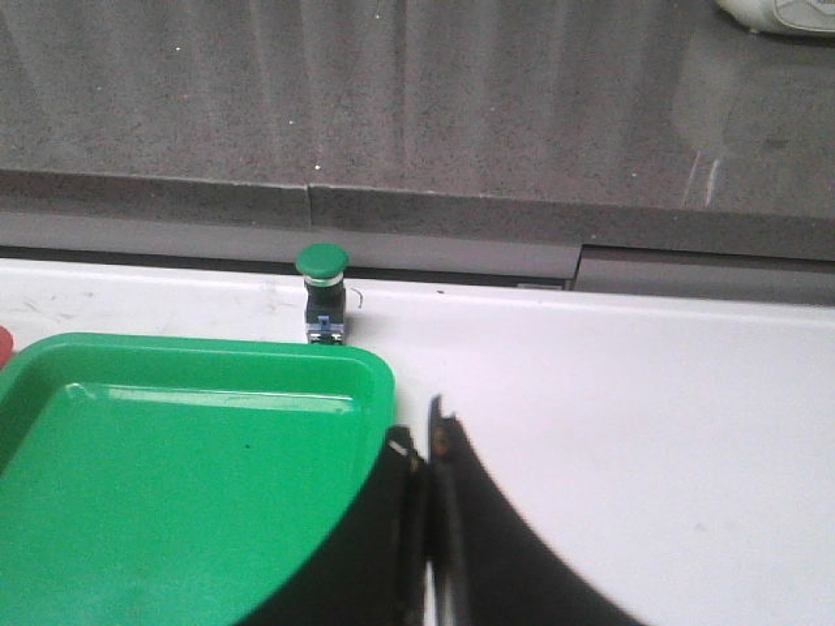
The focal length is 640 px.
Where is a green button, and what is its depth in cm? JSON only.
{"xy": [320, 260], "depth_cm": 46.1}
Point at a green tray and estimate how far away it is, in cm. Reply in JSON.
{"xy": [178, 472], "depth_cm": 40.6}
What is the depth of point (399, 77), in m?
0.673
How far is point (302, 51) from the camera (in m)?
0.718
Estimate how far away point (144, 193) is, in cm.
51.5
